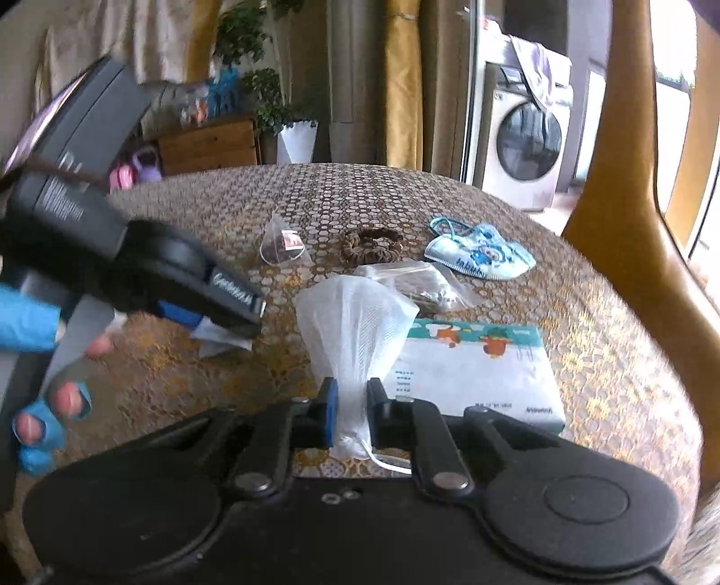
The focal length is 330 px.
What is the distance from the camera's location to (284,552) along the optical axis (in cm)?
3.9

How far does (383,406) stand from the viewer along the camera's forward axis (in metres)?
0.101

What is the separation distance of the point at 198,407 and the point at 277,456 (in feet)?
0.525

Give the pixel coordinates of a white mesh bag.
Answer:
(356, 324)

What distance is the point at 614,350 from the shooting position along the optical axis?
0.732 ft

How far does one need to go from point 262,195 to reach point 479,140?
54.20 inches

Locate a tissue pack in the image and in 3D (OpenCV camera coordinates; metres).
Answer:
(477,369), at (0.075, 0.038, 0.191)

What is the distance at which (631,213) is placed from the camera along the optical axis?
0.447m

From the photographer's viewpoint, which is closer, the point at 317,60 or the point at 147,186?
the point at 147,186

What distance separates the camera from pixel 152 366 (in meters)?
0.221

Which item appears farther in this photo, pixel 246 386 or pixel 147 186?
pixel 147 186

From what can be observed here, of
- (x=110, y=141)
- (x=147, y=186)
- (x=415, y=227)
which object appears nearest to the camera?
(x=110, y=141)

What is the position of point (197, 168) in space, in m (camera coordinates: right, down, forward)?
(-0.801, -0.707, 1.483)

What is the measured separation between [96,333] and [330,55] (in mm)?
1745

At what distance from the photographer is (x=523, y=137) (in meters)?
1.451

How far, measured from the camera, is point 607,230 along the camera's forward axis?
19.96 inches

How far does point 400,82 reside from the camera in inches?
49.16

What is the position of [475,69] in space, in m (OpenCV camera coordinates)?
(0.533, -1.037, 1.125)

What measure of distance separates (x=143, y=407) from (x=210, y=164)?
163.7cm
